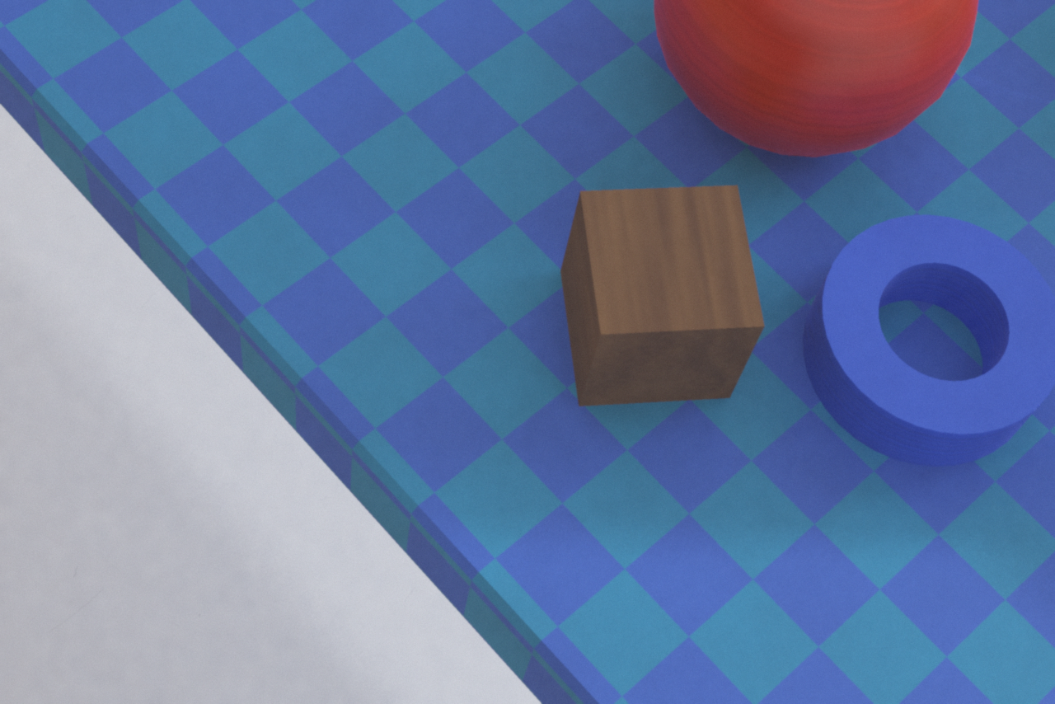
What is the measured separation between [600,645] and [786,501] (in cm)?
5.8

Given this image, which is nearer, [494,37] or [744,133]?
[744,133]

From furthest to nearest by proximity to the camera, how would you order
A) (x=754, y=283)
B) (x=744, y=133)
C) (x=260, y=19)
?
(x=260, y=19) > (x=744, y=133) > (x=754, y=283)

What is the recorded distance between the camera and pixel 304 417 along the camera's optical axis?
42.3 cm

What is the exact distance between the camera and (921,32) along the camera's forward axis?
1.323 ft

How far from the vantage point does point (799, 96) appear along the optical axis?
0.408 meters

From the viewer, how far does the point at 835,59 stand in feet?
1.317

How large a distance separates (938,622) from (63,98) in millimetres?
250

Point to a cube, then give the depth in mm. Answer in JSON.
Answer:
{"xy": [659, 294], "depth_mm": 390}

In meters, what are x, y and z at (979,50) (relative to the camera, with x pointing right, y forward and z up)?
(0.124, 0.479, 0.083)

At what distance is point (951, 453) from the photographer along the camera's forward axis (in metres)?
0.413

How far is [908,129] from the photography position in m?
0.465

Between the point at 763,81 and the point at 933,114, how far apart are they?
8.0 centimetres

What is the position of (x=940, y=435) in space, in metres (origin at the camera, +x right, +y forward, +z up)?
(0.096, 0.404, -0.019)

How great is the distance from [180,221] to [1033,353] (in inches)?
8.20

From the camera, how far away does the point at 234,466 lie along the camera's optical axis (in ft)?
4.015

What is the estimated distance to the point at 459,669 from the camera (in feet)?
3.854

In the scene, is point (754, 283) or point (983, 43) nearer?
point (754, 283)
